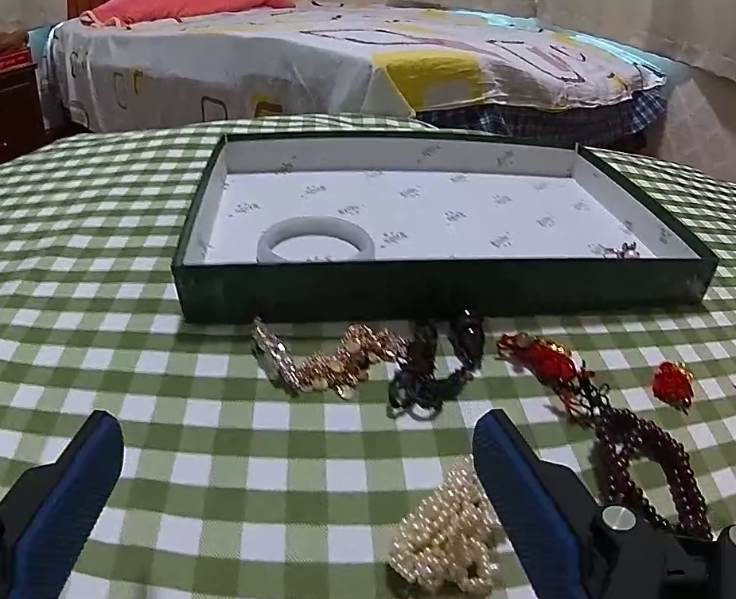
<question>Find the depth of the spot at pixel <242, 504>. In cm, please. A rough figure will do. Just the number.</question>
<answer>16</answer>
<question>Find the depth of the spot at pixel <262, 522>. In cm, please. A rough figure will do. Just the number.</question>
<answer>15</answer>
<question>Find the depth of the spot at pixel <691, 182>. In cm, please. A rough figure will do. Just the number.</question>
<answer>50</answer>
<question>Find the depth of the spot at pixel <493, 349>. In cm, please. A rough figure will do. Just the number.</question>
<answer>24</answer>
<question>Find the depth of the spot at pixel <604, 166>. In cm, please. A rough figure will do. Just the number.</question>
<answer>39</answer>
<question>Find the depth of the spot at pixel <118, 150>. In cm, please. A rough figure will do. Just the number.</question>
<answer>44</answer>
